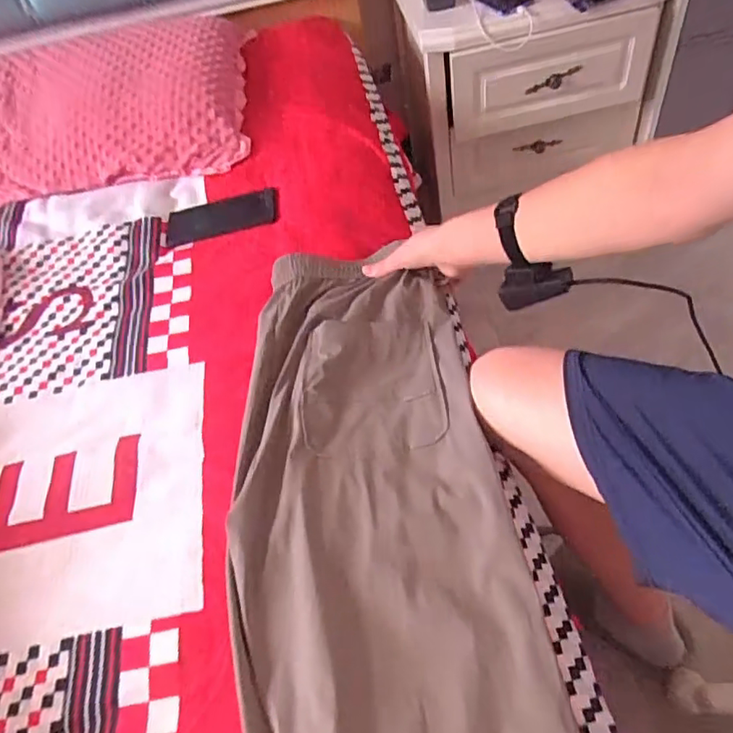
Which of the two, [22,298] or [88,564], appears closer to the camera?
[88,564]

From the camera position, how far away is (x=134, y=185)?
92.9cm

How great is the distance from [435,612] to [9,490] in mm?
483

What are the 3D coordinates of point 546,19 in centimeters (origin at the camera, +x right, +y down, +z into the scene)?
(31.7, -60.3, 96.0)

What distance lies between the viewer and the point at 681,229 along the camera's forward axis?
0.41m

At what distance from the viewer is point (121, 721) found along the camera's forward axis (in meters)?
0.48

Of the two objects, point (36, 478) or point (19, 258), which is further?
point (19, 258)

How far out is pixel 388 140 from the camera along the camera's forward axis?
3.058ft

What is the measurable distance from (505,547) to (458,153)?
0.95 meters

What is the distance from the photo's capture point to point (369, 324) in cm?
66.5

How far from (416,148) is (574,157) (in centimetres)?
51.8

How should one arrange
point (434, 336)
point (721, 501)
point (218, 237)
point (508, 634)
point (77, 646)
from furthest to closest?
point (218, 237) > point (434, 336) > point (77, 646) > point (508, 634) > point (721, 501)

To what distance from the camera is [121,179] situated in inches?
36.94

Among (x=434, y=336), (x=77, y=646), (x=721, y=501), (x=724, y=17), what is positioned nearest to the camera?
(x=721, y=501)

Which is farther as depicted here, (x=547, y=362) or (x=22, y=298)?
(x=22, y=298)

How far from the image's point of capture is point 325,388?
605 millimetres

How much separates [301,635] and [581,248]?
0.40 metres

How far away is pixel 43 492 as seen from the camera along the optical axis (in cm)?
64.5

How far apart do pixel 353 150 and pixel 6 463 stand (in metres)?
0.63

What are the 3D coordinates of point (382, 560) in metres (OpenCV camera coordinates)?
(0.017, 0.171, 0.506)

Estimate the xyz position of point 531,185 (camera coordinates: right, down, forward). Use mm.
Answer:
(386, -419, 1281)

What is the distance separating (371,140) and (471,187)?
1.467ft

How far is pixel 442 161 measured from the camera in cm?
124.9
